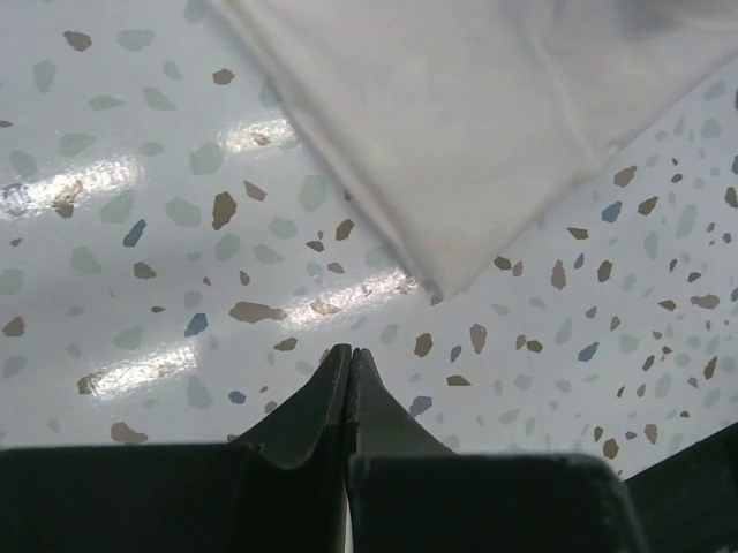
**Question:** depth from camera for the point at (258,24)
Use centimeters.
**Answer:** 23

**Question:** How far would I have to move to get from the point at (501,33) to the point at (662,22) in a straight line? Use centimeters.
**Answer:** 12

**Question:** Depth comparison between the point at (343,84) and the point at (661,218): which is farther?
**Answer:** point at (661,218)

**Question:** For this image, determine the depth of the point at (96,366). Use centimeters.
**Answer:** 24

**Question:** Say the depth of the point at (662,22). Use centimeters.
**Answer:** 30

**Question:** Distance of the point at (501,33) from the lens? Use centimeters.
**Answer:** 27

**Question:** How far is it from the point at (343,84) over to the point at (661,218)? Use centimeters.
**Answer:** 25

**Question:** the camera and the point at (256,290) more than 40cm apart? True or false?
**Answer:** false

